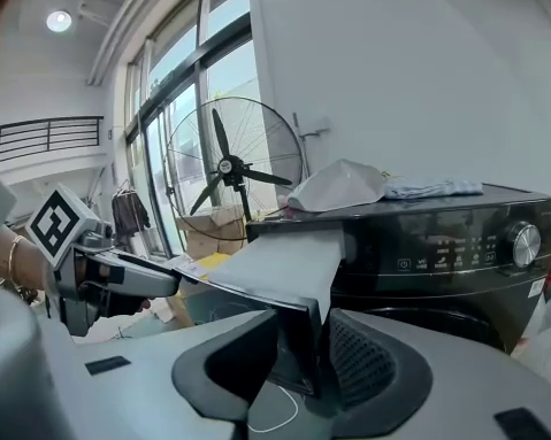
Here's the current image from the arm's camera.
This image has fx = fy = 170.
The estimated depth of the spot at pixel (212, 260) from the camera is 102.6 centimeters.
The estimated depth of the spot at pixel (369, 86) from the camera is 69.8 centimeters.
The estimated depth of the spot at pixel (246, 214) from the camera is 102.1 centimeters.
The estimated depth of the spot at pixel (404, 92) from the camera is 61.7 centimeters.
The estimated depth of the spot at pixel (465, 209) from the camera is 14.5 centimeters.
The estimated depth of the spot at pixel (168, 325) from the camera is 121.0 centimeters.
